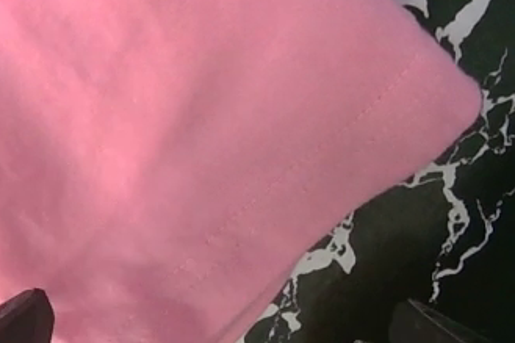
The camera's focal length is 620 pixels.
Input: What's the straight-line gap from fingertip to the pink cloth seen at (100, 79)? Answer in centimeters. Digits only.
Output: 6.1
